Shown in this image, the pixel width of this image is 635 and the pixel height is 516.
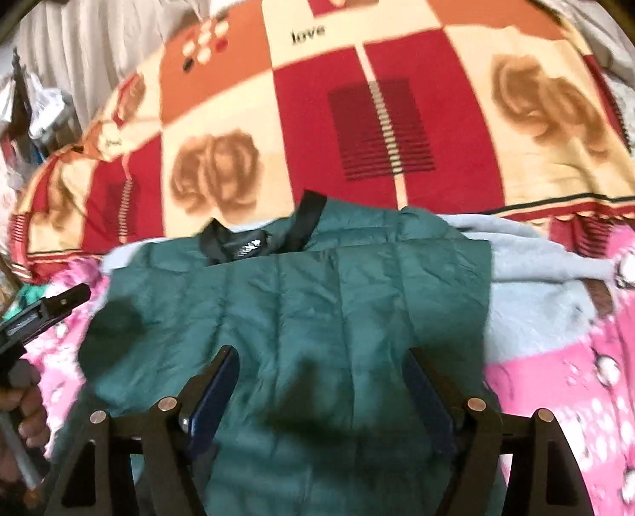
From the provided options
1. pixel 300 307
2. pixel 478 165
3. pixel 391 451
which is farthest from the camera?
pixel 478 165

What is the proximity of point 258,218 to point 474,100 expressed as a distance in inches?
13.41

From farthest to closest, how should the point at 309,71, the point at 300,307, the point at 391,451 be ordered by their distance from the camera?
the point at 309,71, the point at 300,307, the point at 391,451

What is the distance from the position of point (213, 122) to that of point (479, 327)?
0.454 meters

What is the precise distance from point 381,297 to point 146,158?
0.536 m

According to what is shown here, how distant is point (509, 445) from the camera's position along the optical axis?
0.050 meters

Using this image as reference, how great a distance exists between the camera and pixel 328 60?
0.302m

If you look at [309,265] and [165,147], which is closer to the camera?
[309,265]

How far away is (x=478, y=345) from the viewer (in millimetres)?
153

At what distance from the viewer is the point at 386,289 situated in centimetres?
19.0

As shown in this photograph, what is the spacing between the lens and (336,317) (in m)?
0.181

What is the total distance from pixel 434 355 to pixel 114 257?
55.3cm

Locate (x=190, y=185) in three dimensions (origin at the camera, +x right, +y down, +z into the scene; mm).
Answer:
(-217, -129, 406)

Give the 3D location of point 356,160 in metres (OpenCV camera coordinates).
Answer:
(0.049, -0.124, 0.316)

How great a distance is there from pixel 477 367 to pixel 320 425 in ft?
0.366

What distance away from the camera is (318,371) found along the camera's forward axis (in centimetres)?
15.0

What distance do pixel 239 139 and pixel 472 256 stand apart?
0.347m

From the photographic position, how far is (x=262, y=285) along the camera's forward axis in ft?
0.685

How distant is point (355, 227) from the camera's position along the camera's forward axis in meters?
0.265

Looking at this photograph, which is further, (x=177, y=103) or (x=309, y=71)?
(x=177, y=103)

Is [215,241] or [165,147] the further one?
[165,147]

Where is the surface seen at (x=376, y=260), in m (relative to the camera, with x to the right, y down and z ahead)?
(0.048, 0.002, 0.210)

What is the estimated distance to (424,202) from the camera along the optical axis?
29.8 cm
